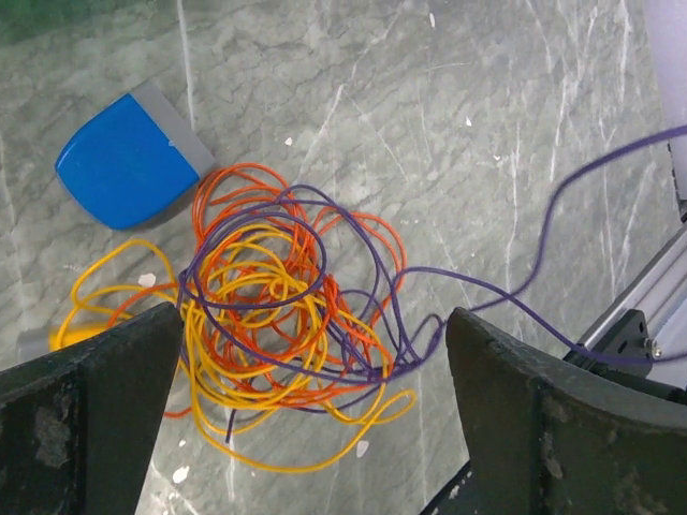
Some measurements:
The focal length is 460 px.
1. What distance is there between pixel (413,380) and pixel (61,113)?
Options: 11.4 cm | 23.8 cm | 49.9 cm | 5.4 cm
23.8 cm
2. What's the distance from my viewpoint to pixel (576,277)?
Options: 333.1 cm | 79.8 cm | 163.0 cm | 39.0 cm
39.0 cm
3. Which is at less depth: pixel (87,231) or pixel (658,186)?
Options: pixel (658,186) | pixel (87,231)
pixel (87,231)
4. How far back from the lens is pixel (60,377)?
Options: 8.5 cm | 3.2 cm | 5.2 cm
8.5 cm
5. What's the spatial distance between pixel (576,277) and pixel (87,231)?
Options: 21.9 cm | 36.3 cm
36.3 cm
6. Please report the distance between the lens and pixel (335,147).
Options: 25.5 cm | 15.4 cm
25.5 cm
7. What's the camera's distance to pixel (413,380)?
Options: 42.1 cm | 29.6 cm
29.6 cm
